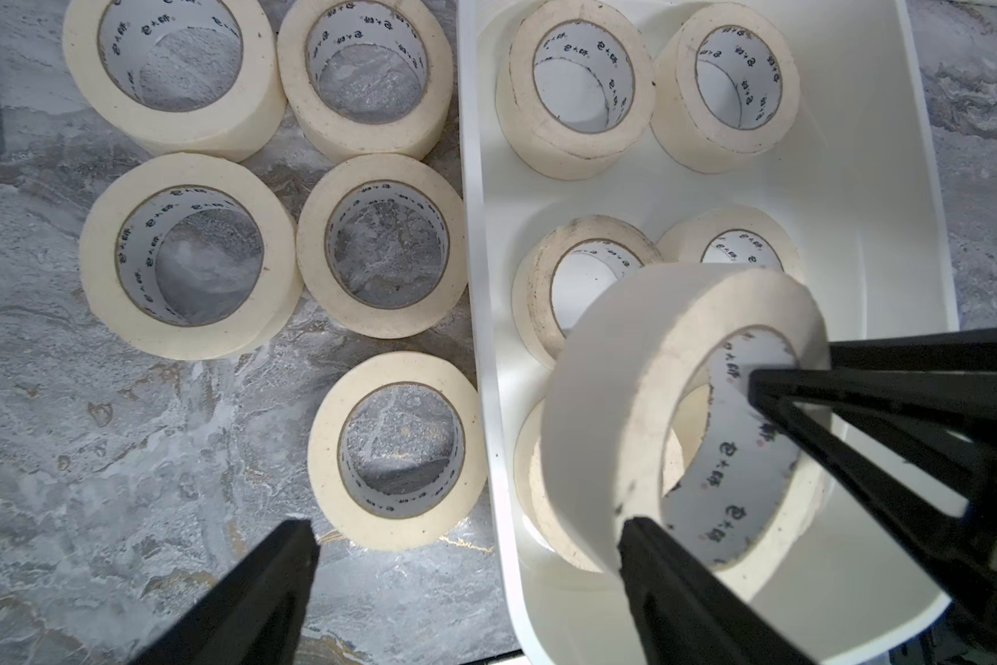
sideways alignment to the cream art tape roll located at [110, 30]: 218 millimeters left
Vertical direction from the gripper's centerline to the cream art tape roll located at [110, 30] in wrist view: up
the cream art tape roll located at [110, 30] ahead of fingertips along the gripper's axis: 223 millimeters
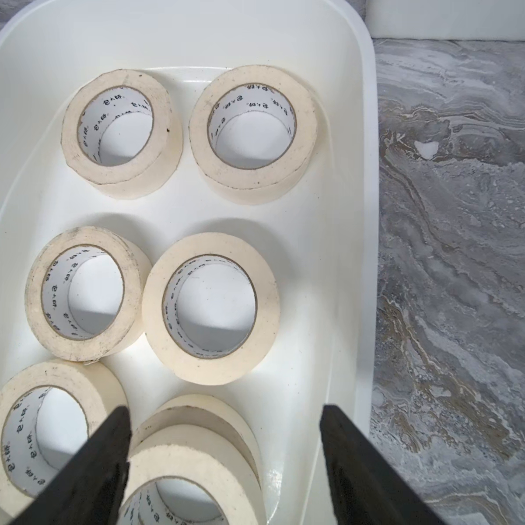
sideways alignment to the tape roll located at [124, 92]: 112 millimeters left
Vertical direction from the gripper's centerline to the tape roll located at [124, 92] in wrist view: up
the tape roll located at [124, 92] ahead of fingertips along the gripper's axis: 284 millimeters
